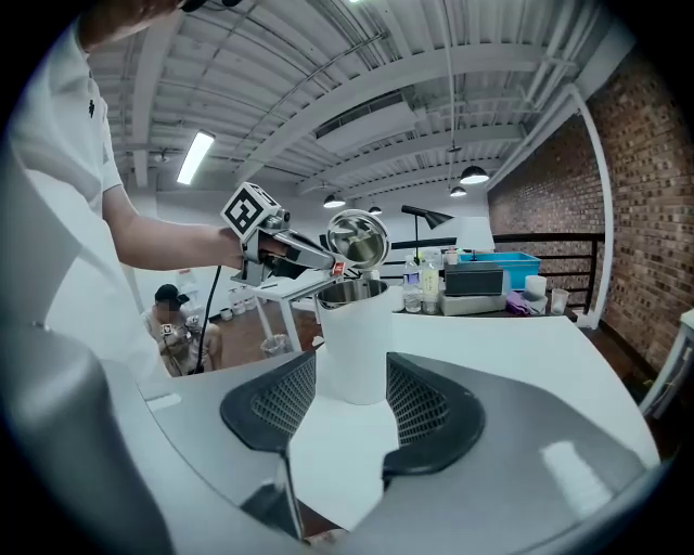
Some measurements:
proximity winner the spot at pixel <389, 153> vs the spot at pixel <427, 250>	the spot at pixel <427, 250>
proximity winner the spot at pixel <283, 269> vs the spot at pixel <360, 154>	the spot at pixel <283, 269>
proximity winner the spot at pixel <239, 137> vs the spot at pixel <233, 154>	the spot at pixel <239, 137>
the spot at pixel <215, 319> depth value	286 cm
Euclidean distance the spot at pixel <360, 154> to the spot at pixel <215, 319>	485 cm
